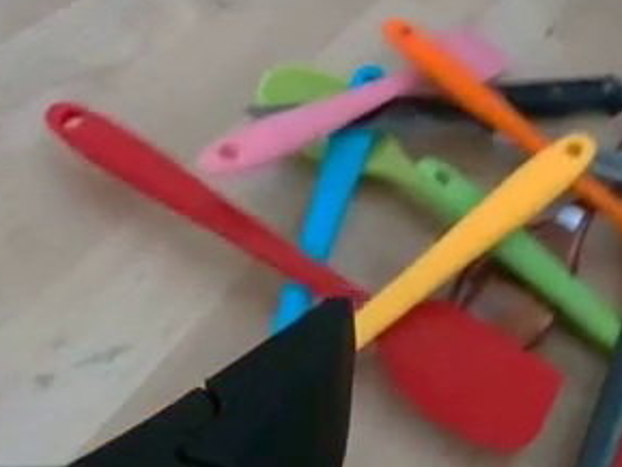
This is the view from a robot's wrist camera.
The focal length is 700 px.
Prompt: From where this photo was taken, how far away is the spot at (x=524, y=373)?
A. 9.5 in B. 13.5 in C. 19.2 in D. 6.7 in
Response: A

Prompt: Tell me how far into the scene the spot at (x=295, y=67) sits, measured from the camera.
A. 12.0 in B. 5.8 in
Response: A

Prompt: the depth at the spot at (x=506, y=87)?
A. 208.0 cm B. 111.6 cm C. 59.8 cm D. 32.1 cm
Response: D

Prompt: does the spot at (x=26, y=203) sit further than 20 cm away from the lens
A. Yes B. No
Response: A

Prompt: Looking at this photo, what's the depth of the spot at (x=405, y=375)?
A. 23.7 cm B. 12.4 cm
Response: A

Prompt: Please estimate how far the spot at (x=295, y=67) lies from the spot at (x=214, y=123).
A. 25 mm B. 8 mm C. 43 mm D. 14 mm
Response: C

